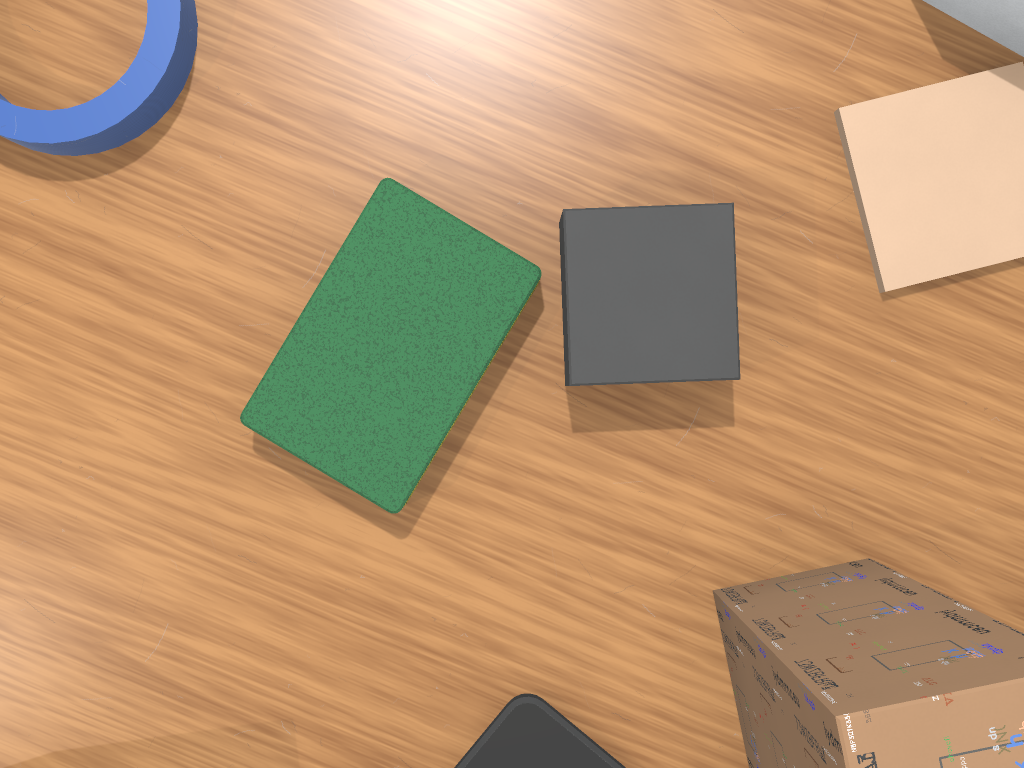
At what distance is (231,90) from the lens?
18.08 inches

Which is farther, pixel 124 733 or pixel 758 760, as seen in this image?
pixel 124 733

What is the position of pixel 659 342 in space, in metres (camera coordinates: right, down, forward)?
(0.054, -0.015, 0.422)

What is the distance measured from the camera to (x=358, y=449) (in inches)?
17.10

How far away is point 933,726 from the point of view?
0.930 ft

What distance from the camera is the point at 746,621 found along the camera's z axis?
397mm

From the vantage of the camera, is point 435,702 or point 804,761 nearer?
point 804,761

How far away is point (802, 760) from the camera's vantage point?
340 millimetres

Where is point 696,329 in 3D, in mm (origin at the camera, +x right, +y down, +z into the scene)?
(67, -20, 422)

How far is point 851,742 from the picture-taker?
0.284m

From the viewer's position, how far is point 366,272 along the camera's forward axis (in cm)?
43.4

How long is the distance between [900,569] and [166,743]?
0.300 metres

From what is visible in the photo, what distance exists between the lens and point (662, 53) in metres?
0.459

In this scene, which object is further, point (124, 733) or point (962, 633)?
point (124, 733)

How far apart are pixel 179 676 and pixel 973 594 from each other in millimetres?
317

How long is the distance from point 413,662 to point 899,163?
0.900ft

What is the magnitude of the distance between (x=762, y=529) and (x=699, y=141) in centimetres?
15.6
